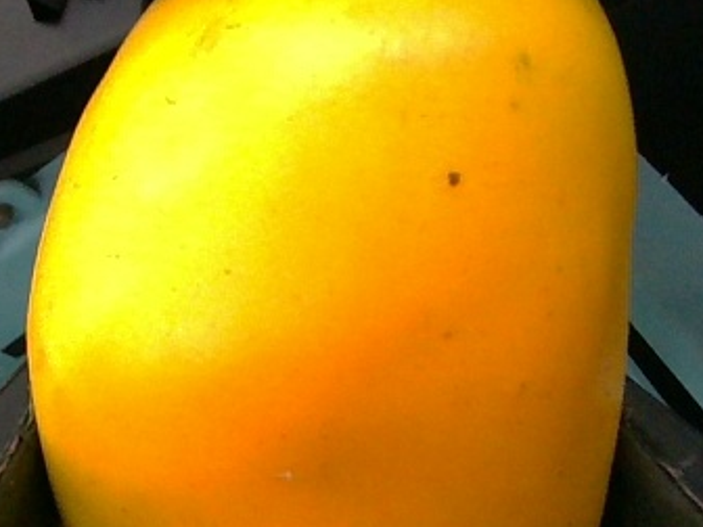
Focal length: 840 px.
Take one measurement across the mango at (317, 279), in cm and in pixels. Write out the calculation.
True size ≈ 5.4 cm
Endpoints: (32, 279), (628, 279)
Size in pixels = 628 - 32 = 596 px
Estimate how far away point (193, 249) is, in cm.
6.7
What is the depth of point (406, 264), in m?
0.06
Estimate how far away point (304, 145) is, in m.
0.07
